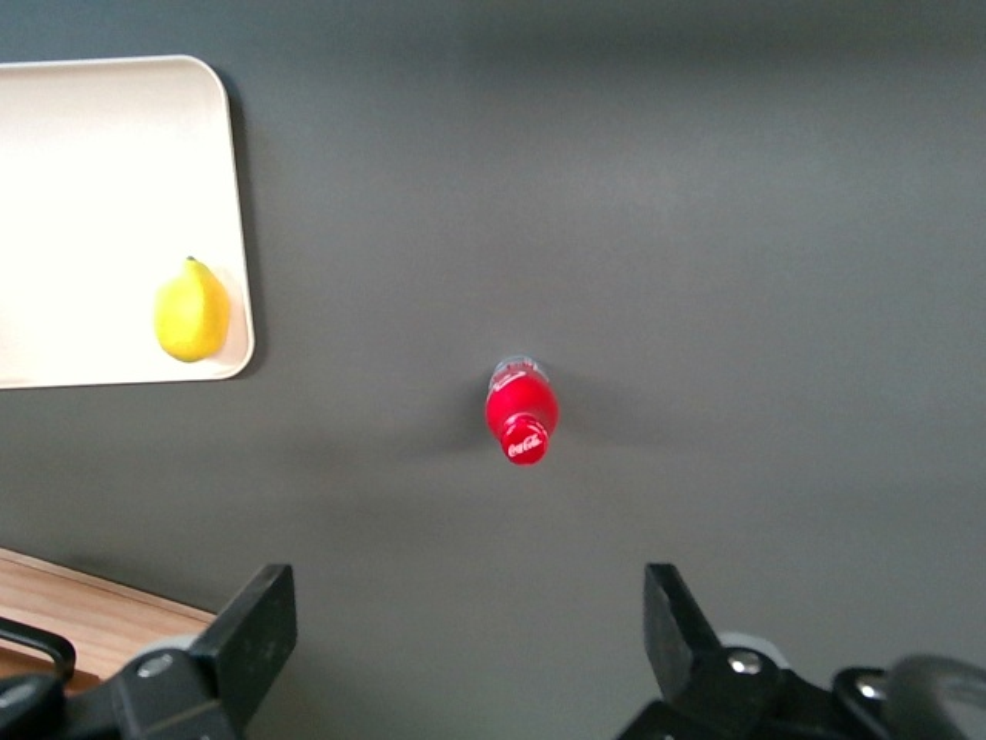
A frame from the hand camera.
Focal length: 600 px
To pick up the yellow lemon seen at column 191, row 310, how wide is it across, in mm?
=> Something like 65 mm.
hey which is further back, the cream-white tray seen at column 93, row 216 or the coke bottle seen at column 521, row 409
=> The farther one is the cream-white tray.
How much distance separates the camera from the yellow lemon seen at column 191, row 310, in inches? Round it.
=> Its depth is about 19 in.
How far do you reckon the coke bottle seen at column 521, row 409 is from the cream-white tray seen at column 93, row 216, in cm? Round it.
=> Estimated: 42 cm.
